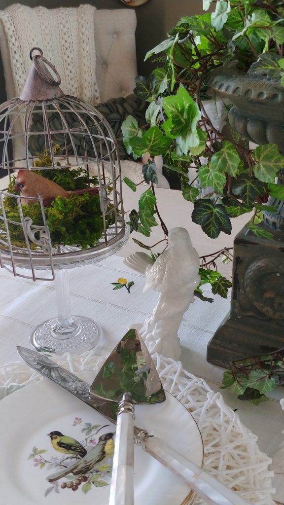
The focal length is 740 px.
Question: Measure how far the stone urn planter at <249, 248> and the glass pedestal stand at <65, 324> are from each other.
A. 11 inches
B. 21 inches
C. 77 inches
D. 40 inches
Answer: A. 11 inches

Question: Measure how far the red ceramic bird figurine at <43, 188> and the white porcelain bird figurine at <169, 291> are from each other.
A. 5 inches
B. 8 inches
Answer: B. 8 inches

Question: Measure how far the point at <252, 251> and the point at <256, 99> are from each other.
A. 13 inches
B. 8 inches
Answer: B. 8 inches

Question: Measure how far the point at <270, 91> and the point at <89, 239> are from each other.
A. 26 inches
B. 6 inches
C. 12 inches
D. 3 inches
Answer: C. 12 inches

